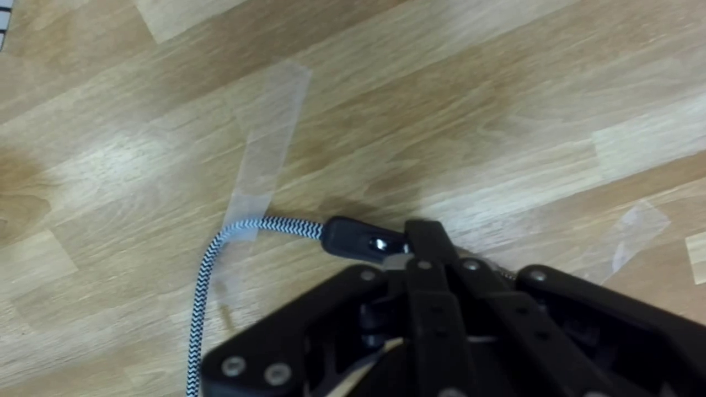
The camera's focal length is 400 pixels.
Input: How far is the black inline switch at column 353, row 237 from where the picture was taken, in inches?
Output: The depth is 7.0 in.
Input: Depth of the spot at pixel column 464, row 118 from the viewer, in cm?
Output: It's about 17.1 cm away.
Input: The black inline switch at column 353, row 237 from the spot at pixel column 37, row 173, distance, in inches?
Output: Close to 6.0 in.
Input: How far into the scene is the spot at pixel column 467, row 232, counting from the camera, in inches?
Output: Approximately 7.4 in.
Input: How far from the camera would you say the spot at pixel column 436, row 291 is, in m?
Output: That's 0.107 m.
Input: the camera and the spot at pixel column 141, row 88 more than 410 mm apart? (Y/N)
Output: N
